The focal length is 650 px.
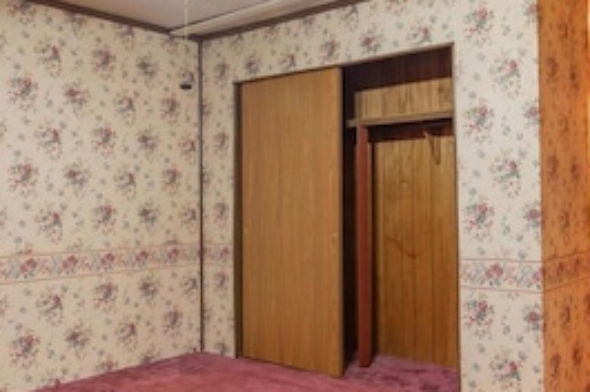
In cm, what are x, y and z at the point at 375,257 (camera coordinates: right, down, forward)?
(64, 48, 503)

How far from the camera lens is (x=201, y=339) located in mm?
5188

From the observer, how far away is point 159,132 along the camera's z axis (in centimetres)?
491

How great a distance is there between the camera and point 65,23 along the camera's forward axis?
439cm

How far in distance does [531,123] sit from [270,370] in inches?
97.1

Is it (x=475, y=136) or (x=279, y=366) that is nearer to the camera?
(x=475, y=136)

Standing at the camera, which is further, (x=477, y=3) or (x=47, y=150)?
(x=47, y=150)

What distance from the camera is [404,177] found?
4.86 meters

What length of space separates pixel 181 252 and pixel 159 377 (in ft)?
3.25

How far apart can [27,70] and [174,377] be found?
2191mm

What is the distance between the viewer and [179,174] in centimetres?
505

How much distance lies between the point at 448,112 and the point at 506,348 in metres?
1.68

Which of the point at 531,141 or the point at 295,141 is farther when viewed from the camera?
the point at 295,141

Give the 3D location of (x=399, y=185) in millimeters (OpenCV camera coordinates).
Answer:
(811, -77, 4892)

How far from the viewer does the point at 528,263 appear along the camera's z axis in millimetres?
3327

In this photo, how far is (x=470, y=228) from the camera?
357 cm

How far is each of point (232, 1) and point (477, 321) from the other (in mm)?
2557

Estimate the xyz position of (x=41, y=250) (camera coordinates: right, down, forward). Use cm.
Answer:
(-159, 34, 426)

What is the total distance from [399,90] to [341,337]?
1.81 meters

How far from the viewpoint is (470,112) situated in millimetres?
3557

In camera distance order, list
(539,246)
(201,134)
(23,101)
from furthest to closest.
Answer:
(201,134)
(23,101)
(539,246)

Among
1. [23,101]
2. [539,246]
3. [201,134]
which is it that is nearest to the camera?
[539,246]

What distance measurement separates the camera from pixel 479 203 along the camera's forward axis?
11.6 feet
